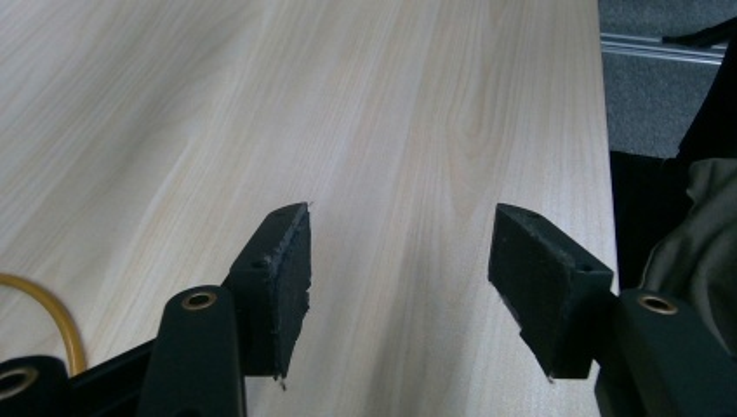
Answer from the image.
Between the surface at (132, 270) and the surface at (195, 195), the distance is 2 in.
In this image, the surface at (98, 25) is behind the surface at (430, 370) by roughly 5 in.
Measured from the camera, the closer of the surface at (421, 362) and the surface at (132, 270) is the surface at (421, 362).
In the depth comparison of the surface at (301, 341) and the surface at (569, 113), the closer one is the surface at (301, 341).
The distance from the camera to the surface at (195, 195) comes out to 8 in.
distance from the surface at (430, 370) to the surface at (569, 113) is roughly 6 in
